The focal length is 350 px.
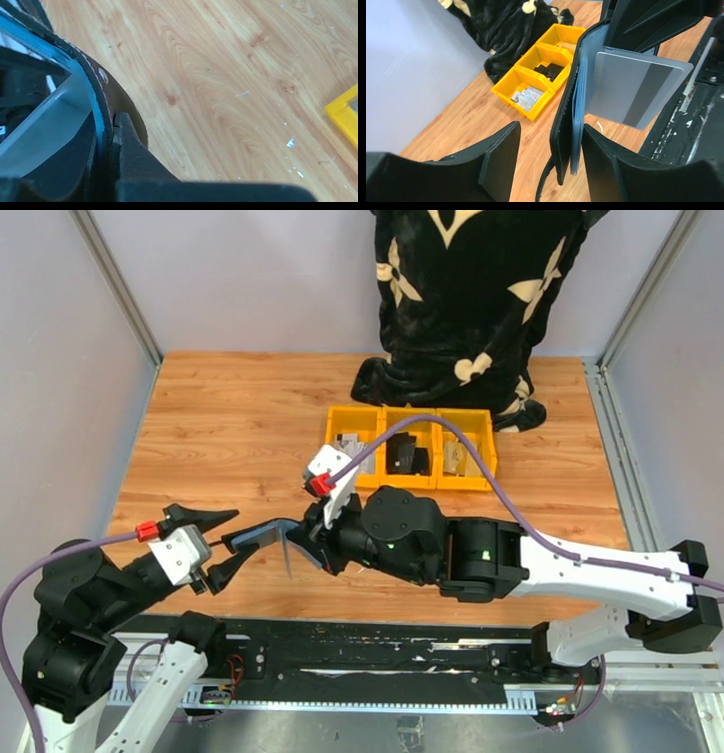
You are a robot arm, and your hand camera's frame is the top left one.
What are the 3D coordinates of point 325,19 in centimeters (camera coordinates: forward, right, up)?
(57.9, 22.9, 13.1)

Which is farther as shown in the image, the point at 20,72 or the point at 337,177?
the point at 337,177

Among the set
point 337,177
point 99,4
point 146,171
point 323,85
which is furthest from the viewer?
point 99,4

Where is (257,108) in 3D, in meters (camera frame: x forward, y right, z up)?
(0.521, 0.110, -0.010)

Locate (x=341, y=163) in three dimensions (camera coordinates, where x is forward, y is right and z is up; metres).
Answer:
(0.494, 0.209, -0.080)

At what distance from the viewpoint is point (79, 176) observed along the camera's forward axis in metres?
0.076

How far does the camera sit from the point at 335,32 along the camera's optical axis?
57.0 cm

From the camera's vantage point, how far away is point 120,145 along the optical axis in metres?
0.103

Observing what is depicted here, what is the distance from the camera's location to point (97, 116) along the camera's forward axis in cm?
11.2

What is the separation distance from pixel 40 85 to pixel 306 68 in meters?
0.385

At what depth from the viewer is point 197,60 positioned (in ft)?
1.804

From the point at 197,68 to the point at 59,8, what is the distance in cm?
27.0

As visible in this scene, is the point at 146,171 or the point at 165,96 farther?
the point at 165,96

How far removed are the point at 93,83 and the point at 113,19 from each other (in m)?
0.492

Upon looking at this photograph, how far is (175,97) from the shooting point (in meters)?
0.526

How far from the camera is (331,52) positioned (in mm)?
556

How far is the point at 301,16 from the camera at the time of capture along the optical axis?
0.581 meters

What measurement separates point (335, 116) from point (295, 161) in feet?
0.252

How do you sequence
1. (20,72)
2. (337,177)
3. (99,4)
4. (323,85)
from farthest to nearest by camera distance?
(99,4) > (323,85) > (337,177) > (20,72)

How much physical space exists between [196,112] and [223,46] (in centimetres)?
11.9

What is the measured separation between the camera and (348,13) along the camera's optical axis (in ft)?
1.912

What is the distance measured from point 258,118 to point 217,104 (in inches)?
2.33

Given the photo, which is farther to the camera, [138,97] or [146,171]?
[138,97]
